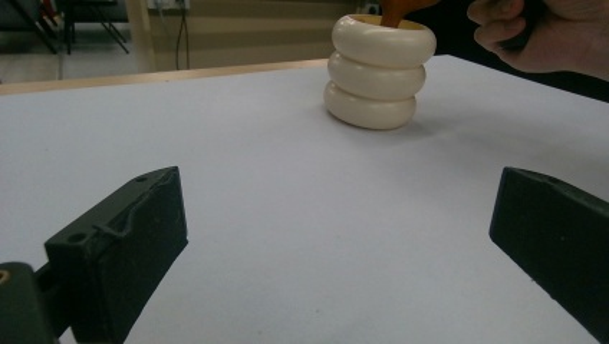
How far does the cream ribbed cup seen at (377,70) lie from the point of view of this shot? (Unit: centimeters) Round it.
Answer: 30
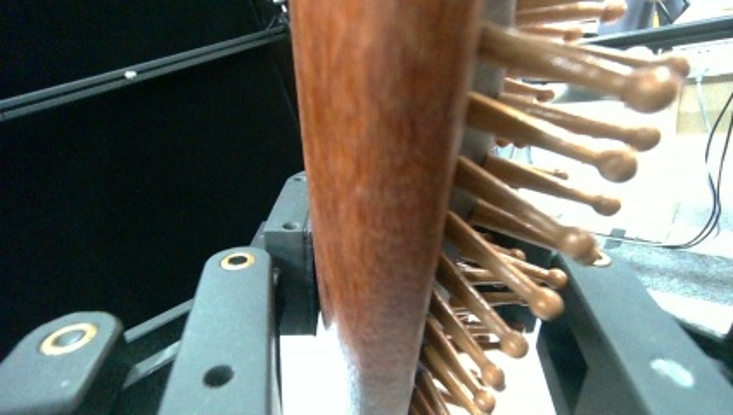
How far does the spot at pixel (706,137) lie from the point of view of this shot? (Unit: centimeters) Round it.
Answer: 114
